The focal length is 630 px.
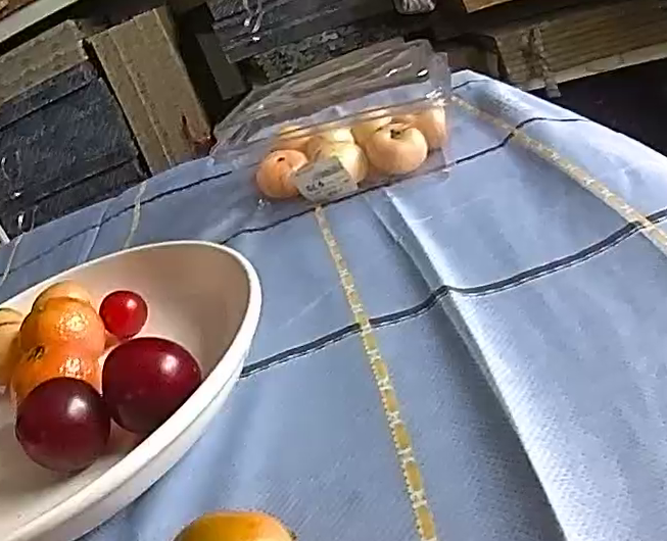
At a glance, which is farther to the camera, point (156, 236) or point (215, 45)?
point (215, 45)

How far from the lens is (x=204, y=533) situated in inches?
6.42

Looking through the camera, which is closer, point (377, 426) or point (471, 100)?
point (377, 426)

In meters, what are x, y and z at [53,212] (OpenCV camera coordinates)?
(-0.648, -0.156, 1.387)

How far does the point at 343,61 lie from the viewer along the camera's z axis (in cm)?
49.9

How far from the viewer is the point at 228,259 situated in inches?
12.82

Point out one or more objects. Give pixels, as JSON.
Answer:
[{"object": "plate", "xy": [213, 361]}]

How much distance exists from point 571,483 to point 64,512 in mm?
166

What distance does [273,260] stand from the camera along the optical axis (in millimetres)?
391

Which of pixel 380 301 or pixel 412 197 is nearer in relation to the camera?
pixel 380 301

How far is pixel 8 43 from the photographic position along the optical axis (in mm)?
1255

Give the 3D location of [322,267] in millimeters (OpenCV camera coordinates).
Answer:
(-6, -1, 359)

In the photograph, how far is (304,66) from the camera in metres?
1.316

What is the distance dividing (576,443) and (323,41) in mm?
1242

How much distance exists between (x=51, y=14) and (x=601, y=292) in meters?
1.370

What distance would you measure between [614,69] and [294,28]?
2.375 feet

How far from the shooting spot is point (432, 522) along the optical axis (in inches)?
7.38

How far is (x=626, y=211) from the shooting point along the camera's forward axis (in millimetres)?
311
